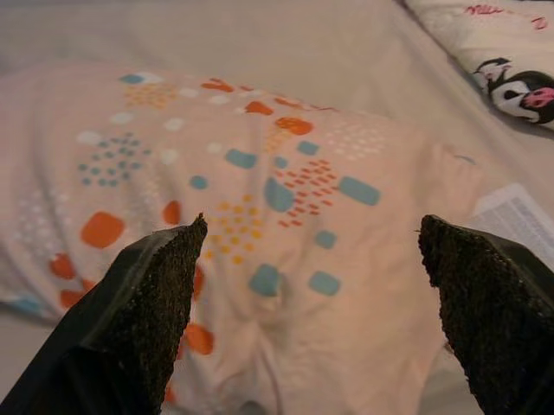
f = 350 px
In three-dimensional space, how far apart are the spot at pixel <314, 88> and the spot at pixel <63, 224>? Around 47.9 centimeters, point to point.
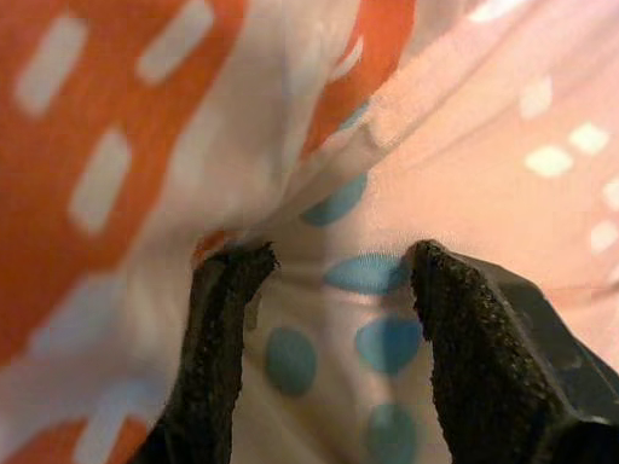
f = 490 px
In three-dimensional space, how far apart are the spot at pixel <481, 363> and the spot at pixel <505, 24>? Around 6.8 centimeters, point to point.
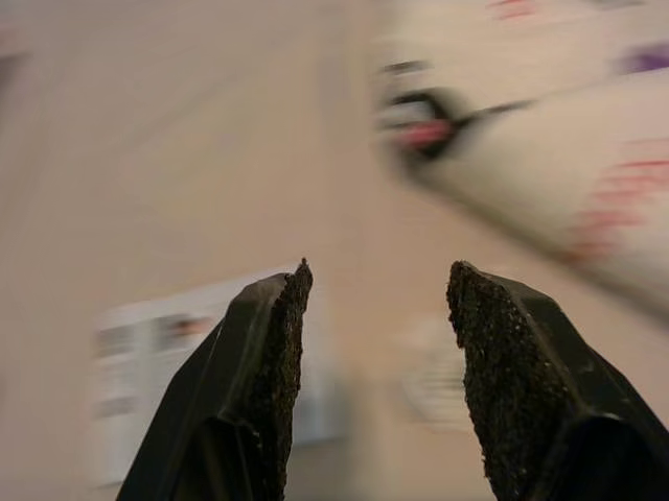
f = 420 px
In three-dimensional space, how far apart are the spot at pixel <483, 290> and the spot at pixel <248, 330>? Around 5.0 centimeters, point to point.
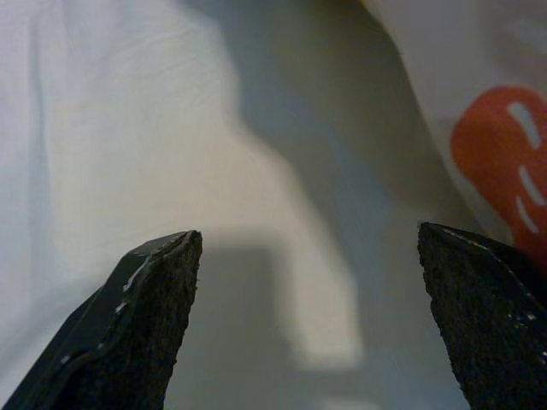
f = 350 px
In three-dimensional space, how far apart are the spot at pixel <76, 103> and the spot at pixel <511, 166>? Around 17.3 centimeters, point to point.
